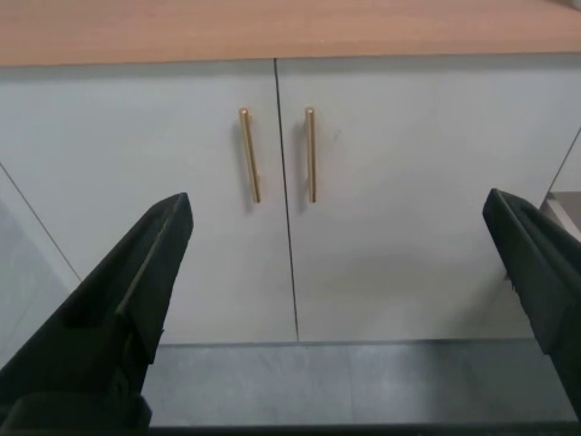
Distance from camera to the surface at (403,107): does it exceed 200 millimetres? yes
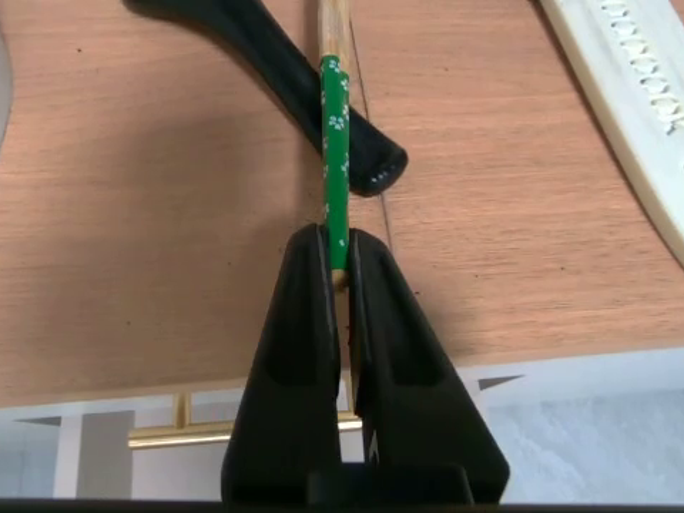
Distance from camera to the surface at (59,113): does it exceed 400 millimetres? no
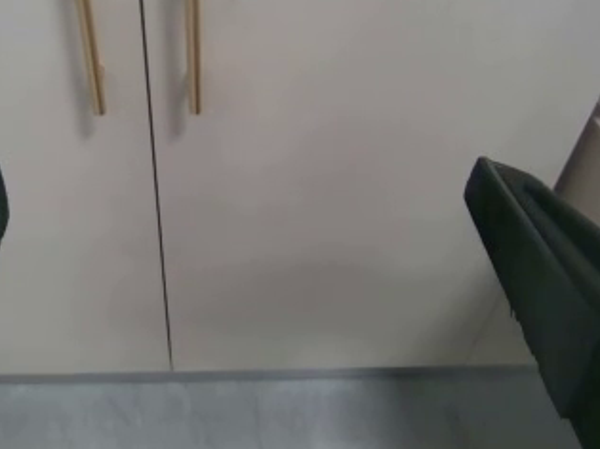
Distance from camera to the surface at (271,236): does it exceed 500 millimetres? yes
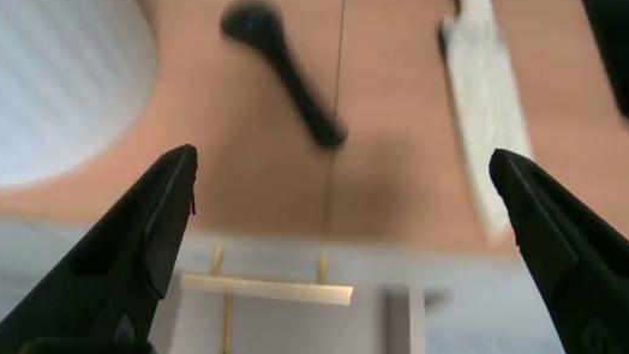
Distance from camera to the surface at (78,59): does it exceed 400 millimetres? no
